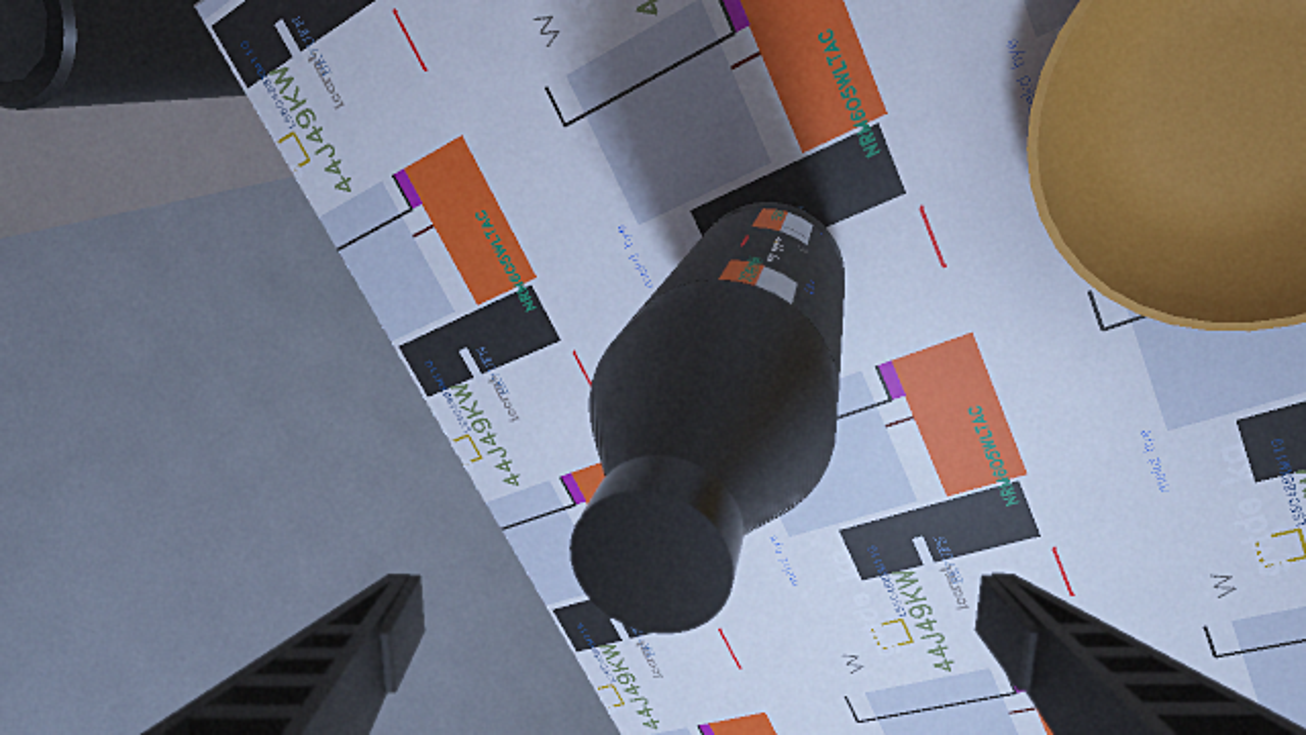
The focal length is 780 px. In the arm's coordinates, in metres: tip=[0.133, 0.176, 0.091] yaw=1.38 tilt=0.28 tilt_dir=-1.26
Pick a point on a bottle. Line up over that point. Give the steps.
Bottle: at (711, 417)
Spot straight below the gripper: (710, 570)
Error right in the picture ~ -0.005 m
Error up in the picture ~ 0.015 m
Picture right, in the arm's axes = (cos(yaw), sin(yaw)) = (cos(1.38), sin(1.38)) = (0.190, 0.982)
Picture up, in the arm's axes = (-sin(yaw), cos(yaw)) = (-0.982, 0.190)
Move = error right * picture right + error up * picture up = -0.005 * (0.190, 0.982) + 0.015 * (-0.982, 0.190) = (-0.016, -0.002) m
Goal = tip + move = (0.133, 0.176) + (-0.016, -0.002) = (0.117, 0.174) m
Length of the move = sqrt((-0.016)**2 + (-0.002)**2) = 0.016 m
Already lined up (within 0.02 m)? 0.016 < 0.02, so yes
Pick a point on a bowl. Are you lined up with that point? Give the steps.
Bowl: at (1178, 158)
Spot straight below the gripper: (710, 570)
Error right in the picture ~ 0.125 m
Error up in the picture ~ 0.053 m
Picture right, in the arm's axes = (cos(yaw), sin(yaw)) = (cos(1.38), sin(1.38)) = (0.190, 0.982)
Picture up, in the arm's axes = (-sin(yaw), cos(yaw)) = (-0.982, 0.190)
Move = error right * picture right + error up * picture up = 0.125 * (0.190, 0.982) + 0.053 * (-0.982, 0.190) = (-0.028, 0.133) m
Goal = tip + move = (0.133, 0.176) + (-0.028, 0.133) = (0.105, 0.309) m
Length of the move = sqrt((-0.028)**2 + 0.133**2) = 0.136 m
Lined up (within 0.02 m)? 0.136 >= 0.02, so no
